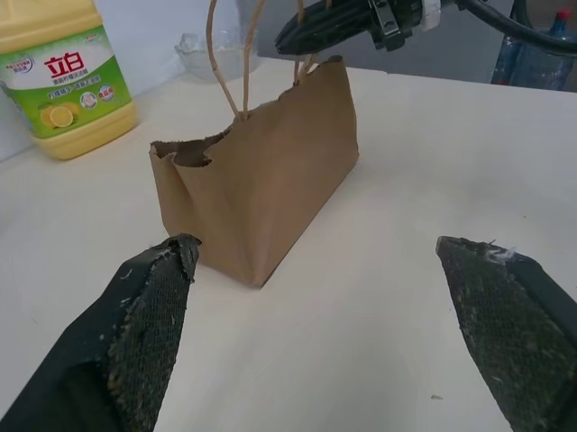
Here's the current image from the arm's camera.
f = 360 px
the spot at 517,328 depth from viewpoint = 6.8 cm
distance the spot at 190,51 to the bag at 270,181 = 46.8 cm
the spot at 318,327 camera depth = 25.5 cm
